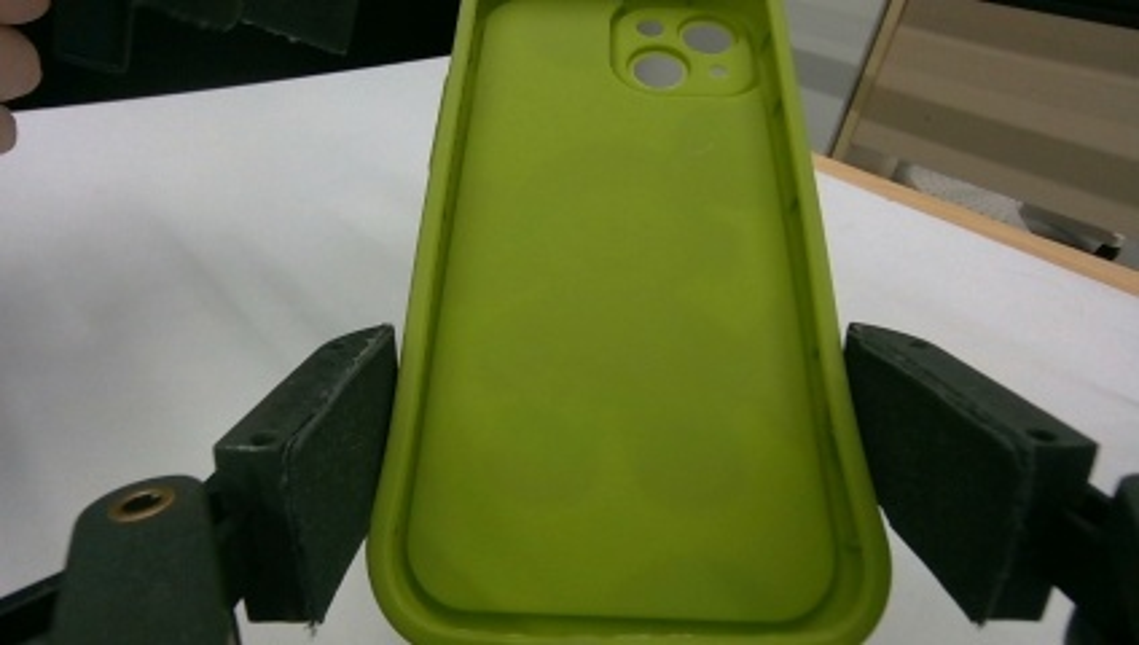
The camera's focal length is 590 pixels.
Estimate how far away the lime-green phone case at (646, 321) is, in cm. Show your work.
True span ≈ 6.9 cm
Edge pixels: (406, 321), (834, 321)
Apparent span = 834 - 406 = 428 px
Depth = focal length * true span / apparent span = 590 * 6.9 / 428 = 9.5 cm
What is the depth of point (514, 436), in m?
0.093
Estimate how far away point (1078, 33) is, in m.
1.050
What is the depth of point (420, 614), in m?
0.079
